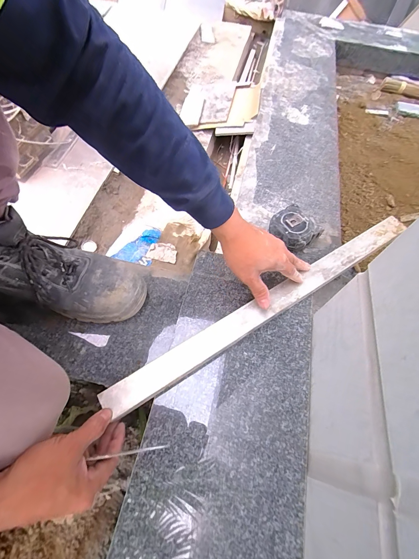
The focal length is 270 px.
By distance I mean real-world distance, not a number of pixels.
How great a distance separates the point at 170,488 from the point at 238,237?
319 millimetres

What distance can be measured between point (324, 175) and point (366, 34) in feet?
3.469

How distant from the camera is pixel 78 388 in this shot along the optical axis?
45.5cm

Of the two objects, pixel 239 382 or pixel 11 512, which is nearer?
pixel 11 512

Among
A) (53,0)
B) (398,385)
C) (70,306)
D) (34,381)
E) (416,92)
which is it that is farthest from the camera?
(416,92)

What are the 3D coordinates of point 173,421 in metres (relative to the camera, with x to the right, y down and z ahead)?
(-0.048, 0.190, 0.358)

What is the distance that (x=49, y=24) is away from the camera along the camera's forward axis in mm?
185

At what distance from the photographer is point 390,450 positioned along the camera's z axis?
214 millimetres

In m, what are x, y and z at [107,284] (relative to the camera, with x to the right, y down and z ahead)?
(-0.150, 0.007, 0.393)

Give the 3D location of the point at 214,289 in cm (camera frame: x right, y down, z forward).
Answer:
(0.9, 1.7, 45.8)

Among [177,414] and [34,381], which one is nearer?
[34,381]

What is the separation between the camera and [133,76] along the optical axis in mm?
232

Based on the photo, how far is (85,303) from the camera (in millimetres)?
391

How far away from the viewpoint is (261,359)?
15.90 inches

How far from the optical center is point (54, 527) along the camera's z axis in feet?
1.230

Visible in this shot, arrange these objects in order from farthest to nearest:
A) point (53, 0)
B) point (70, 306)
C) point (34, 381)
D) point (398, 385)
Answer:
1. point (70, 306)
2. point (34, 381)
3. point (398, 385)
4. point (53, 0)

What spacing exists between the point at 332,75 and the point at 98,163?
5.427ft

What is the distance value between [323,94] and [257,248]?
0.821 metres

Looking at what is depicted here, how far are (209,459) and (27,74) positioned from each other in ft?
1.421

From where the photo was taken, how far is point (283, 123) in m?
0.751

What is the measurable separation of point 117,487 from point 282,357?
0.303 metres

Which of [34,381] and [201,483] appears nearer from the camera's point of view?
[34,381]

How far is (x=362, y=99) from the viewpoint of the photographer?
1.103 m
